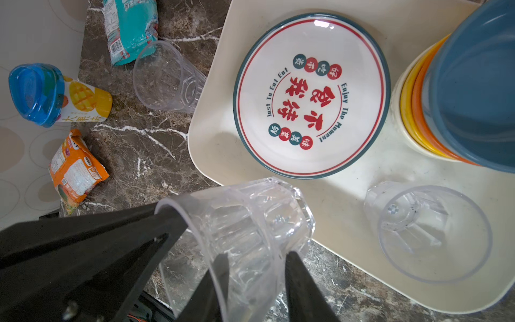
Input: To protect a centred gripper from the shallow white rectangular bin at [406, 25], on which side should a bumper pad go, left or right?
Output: right
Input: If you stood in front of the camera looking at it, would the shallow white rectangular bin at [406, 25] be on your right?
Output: no
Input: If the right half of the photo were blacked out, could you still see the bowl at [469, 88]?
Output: no
